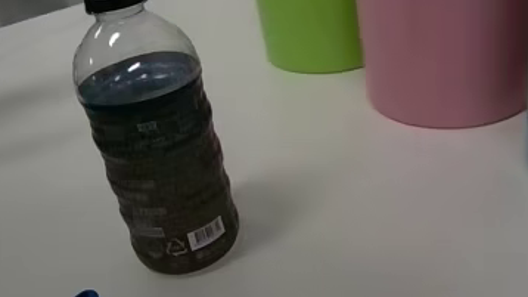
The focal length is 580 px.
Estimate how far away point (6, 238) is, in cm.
41.2
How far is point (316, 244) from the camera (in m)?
0.368
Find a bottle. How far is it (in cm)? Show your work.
Location: (142, 92)
Edges: (93, 133), (205, 95)
Apparent size = √((205 − 93)² + (133 − 95)²) = 118 px
True size ≈ 6.3 cm
Depth = focal length × true size / apparent size = 580 × 6.3 / 118 = 31.0 cm
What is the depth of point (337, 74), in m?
0.593
